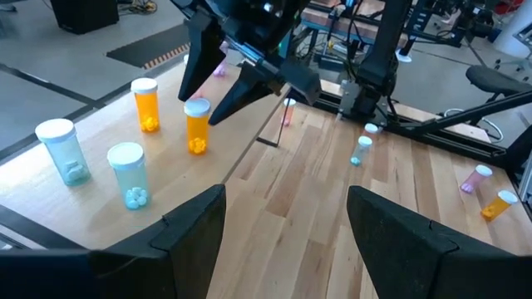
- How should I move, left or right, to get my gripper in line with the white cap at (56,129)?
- left
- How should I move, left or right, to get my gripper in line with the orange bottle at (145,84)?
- left
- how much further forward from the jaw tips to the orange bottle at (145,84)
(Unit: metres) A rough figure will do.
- 0.21 m
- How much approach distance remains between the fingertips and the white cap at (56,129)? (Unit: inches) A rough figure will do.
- 5 in
